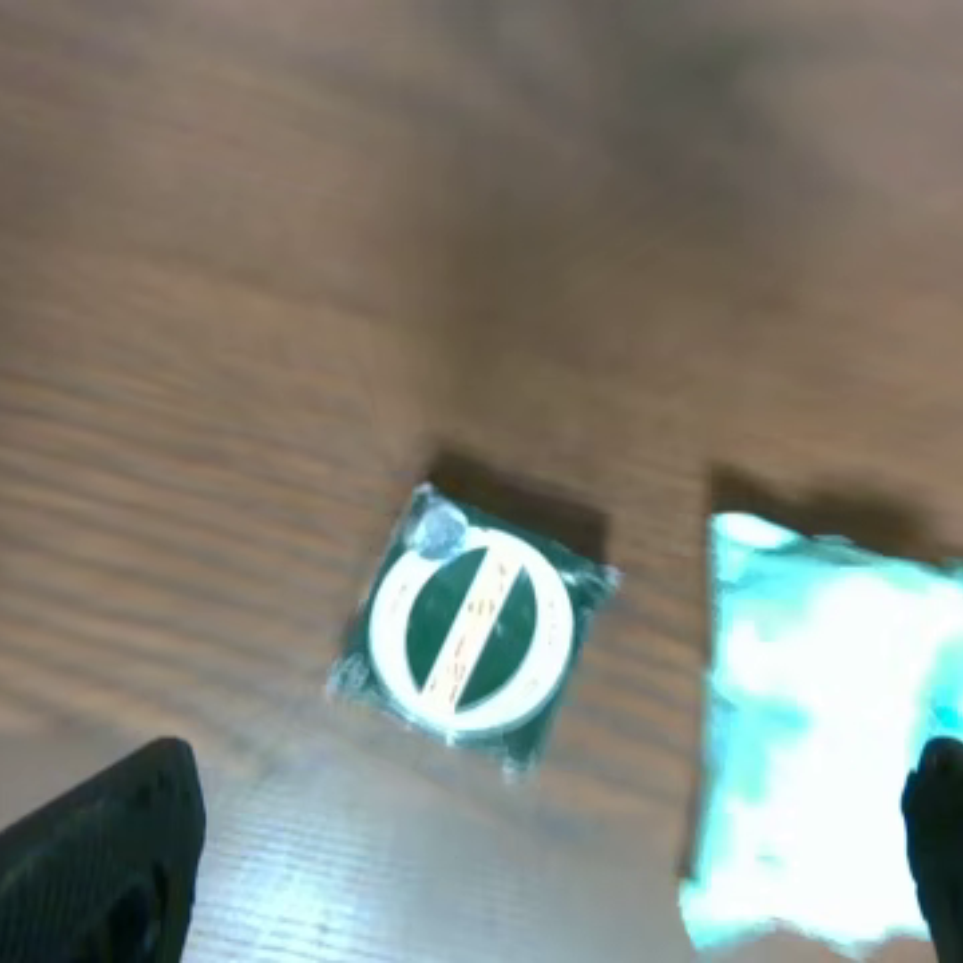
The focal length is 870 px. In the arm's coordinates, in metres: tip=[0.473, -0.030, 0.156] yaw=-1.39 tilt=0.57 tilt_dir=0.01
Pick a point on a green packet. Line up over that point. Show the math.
Green packet: pixel (482, 597)
Spot straight below the gripper: (484, 658)
Error right in the picture ≈ -0.001 m
Error up in the picture ≈ 0.017 m
Picture right, in the arm's axes = (cos(yaw), sin(yaw)) = (cos(-1.39), sin(-1.39)) = (0.180, -0.984)
Picture up, in the arm's axes = (-sin(yaw), cos(yaw)) = (0.984, 0.180)
Move = error right · picture right + error up · picture up = -0.001 · (0.180, -0.984) + 0.017 · (0.984, 0.180) = (0.017, 0.004) m
New position = tip + move = (0.473, -0.030) + (0.017, 0.004) = (0.490, -0.026) m
Length of the move = √(0.017² + 0.004²) = 0.017 m
Lined up before the move (within 0.02 m)? 0.017 < 0.02, so yes
